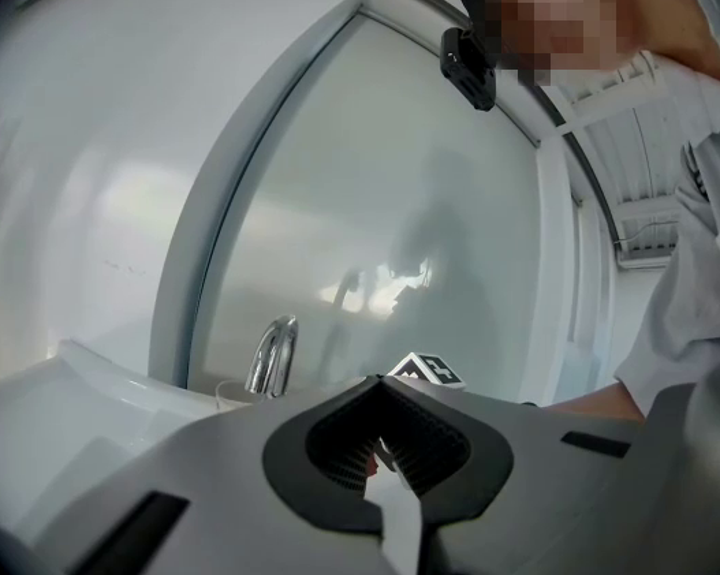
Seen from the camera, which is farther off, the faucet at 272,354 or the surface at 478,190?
surface at 478,190
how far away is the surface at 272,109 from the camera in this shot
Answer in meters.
0.510
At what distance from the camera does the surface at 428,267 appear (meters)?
0.688
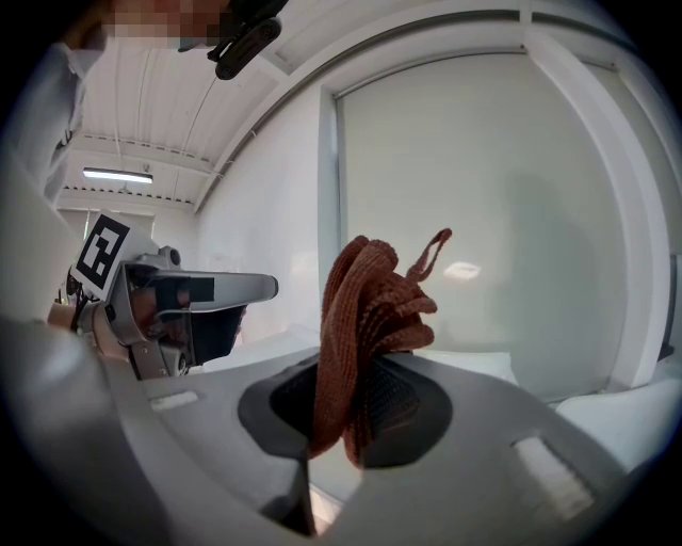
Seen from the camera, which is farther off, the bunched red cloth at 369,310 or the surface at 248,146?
surface at 248,146
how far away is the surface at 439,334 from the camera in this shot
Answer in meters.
0.609
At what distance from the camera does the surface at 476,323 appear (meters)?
0.525
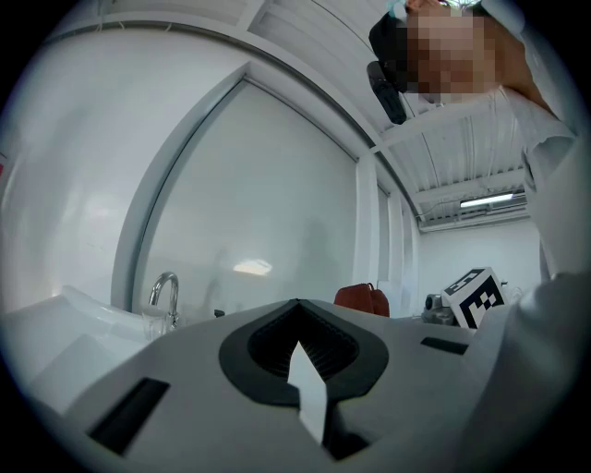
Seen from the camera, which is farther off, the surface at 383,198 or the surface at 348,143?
surface at 383,198
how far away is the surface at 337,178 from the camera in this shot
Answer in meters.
1.324
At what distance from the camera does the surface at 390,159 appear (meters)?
1.657
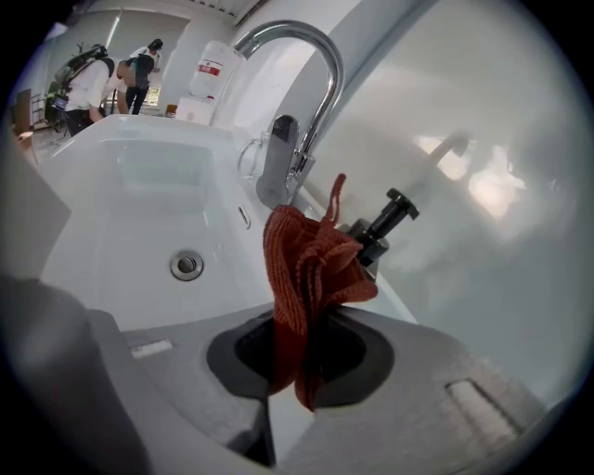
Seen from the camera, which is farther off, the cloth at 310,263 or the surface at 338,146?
surface at 338,146
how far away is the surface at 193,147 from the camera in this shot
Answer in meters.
0.312
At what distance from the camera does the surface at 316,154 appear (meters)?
0.434
